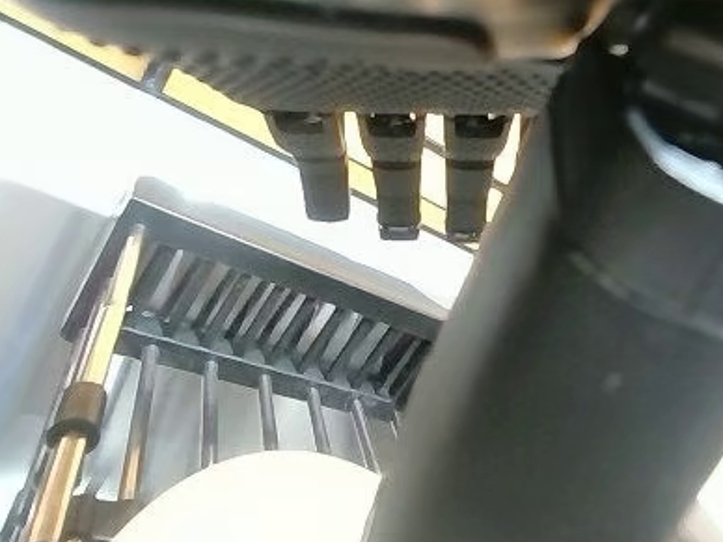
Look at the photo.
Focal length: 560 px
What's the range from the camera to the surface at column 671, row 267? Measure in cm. approx. 4.5 cm
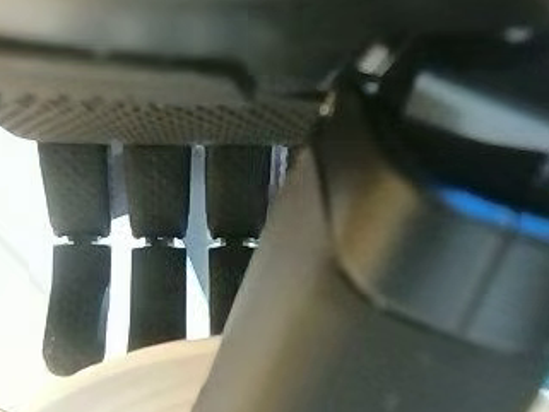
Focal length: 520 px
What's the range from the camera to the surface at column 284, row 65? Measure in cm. approx. 6.7 cm
